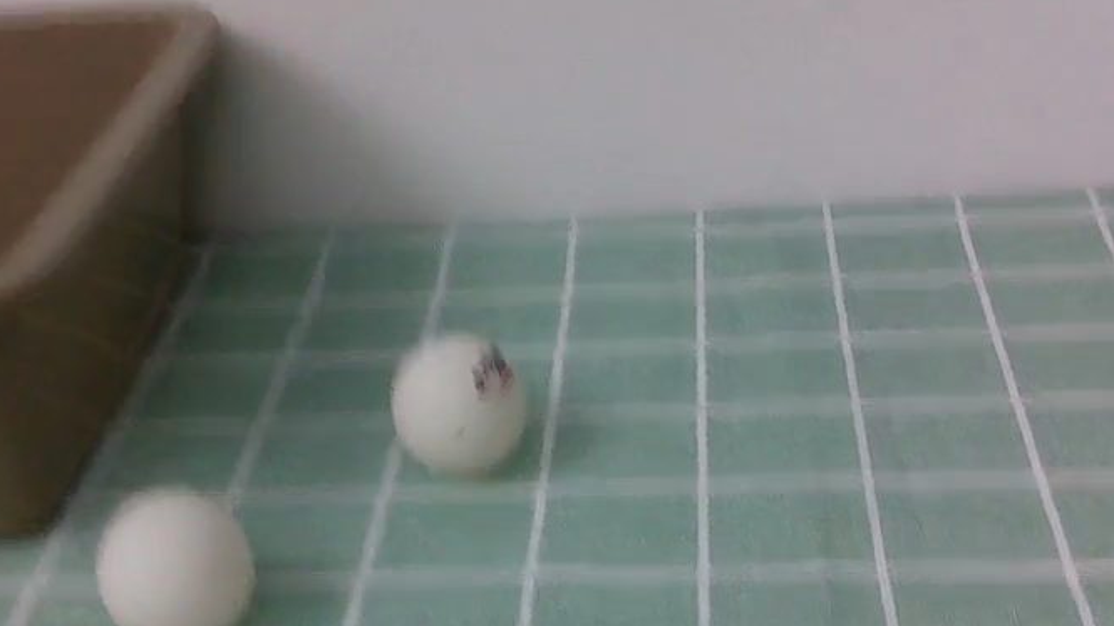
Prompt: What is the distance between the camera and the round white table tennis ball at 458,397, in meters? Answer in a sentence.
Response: The range from the camera to the round white table tennis ball at 458,397 is 0.433 m.

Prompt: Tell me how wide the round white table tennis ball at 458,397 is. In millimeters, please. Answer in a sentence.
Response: Measured across, the round white table tennis ball at 458,397 comes to 40 mm.

